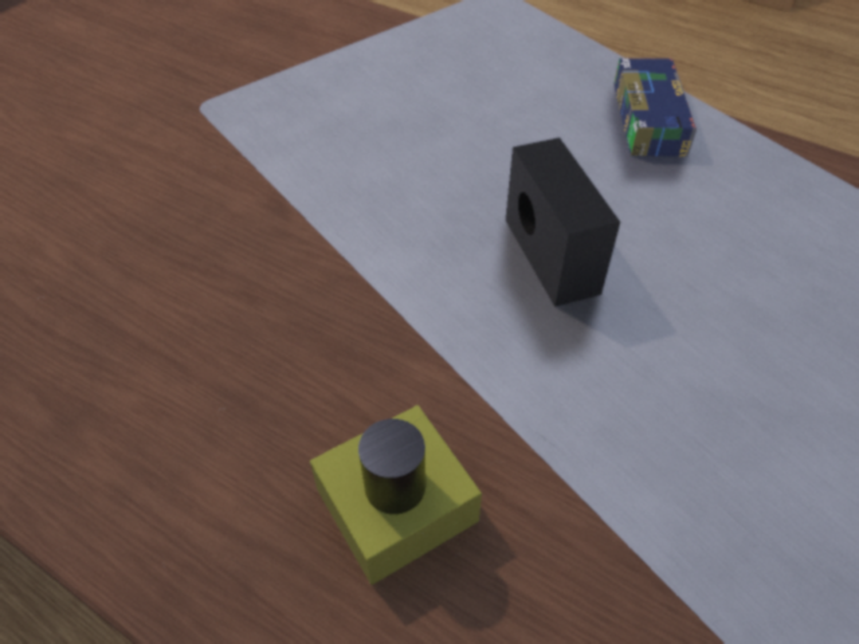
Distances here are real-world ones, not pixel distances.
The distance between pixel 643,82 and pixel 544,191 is 8.3 inches.
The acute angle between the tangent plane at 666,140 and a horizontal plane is 90 degrees.
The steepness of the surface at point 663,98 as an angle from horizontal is 0 degrees.
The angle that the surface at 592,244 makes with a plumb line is 0 degrees.
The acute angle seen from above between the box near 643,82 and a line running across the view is 88 degrees.
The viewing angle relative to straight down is 40 degrees.
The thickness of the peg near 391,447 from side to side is 1.2 inches.
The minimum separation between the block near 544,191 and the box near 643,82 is 3.7 inches.
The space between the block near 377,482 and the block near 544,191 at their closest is 5.1 inches.
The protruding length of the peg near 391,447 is 1.5 inches.
